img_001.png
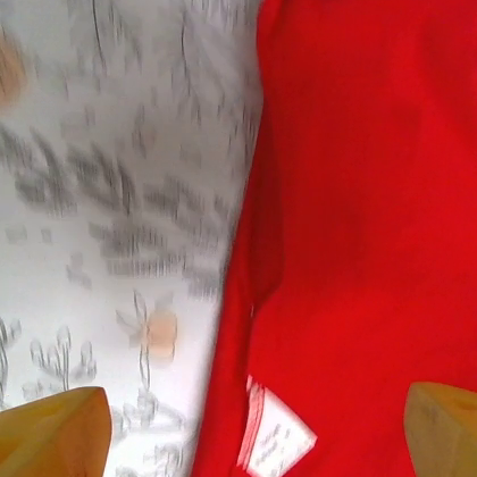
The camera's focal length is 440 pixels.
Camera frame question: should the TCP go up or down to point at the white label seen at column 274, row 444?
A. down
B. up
A
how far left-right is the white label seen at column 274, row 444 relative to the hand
0.7 cm right
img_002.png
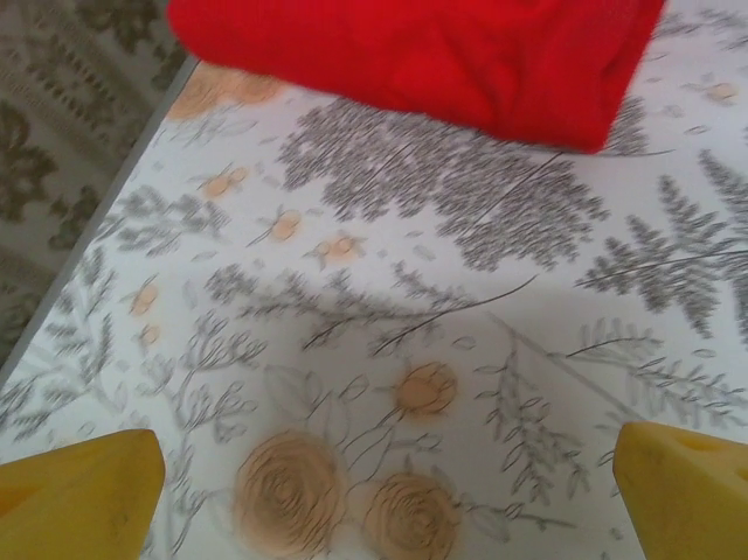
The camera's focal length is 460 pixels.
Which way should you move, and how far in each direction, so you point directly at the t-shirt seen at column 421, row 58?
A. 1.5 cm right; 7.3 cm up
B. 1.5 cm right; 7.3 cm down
A
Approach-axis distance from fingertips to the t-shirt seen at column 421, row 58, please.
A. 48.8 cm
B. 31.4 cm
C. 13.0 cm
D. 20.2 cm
C
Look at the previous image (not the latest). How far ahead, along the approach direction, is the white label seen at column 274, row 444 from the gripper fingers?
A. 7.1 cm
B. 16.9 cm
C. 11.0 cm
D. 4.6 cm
D
